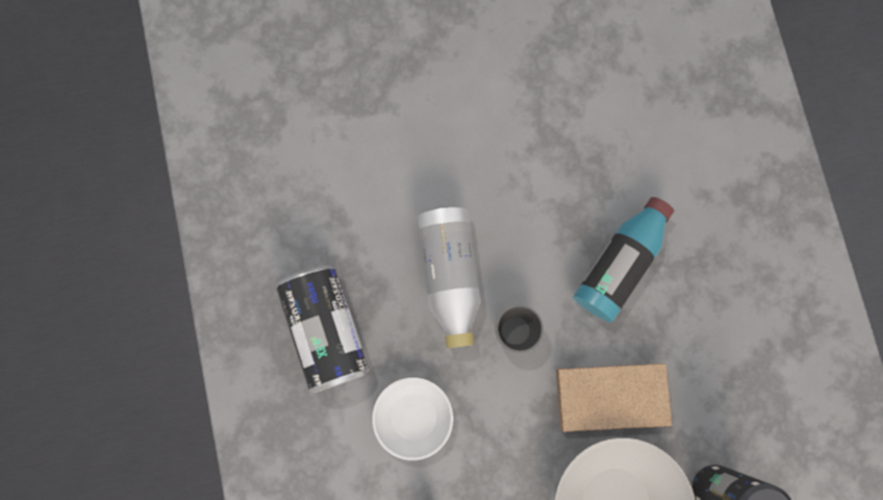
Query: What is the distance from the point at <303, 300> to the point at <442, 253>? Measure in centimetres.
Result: 15.1 centimeters
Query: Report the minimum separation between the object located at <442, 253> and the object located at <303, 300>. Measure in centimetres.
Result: 8.1 centimeters
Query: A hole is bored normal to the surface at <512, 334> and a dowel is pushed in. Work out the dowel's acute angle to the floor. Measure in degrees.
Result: 90°
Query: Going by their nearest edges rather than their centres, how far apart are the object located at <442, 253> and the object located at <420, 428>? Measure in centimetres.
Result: 4.0 centimeters
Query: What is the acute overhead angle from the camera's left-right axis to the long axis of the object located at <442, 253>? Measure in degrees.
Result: 83°
